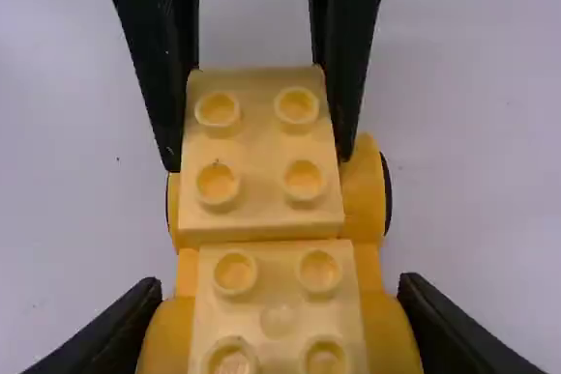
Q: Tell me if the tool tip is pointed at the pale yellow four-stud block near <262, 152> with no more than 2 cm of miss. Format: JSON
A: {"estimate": false}
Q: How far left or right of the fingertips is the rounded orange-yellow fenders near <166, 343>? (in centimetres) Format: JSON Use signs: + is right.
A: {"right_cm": -2.3}
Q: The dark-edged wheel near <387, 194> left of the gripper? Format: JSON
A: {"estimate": false}
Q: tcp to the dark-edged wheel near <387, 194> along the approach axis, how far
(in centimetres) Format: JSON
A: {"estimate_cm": 1.9}
